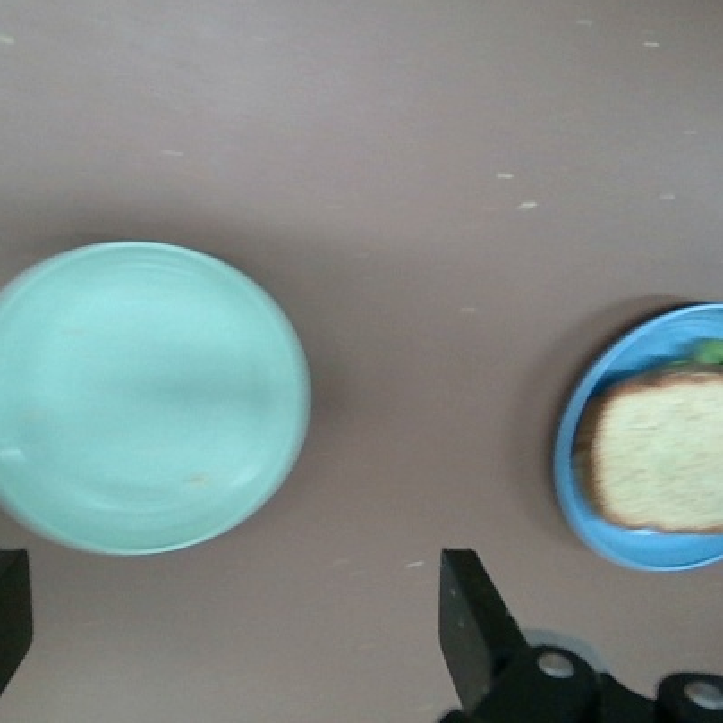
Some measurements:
do i go right to grab the round blue plate at pixel (135, 392)? Reply YES or NO.
NO.
How far must I translate sideways so my jaws align with the bread slice? I need it in cm.
That's 28.9 centimeters to the right.
What is the depth gap between the gripper fingertips and the bread slice, along the approach direction only? I need it in cm.
28.9 centimeters ahead.
Along the gripper's pointing direction, how far is the fingertip plane from the round blue plate at pixel (135, 392)? I need it in cm.
Roughly 26.7 centimeters.
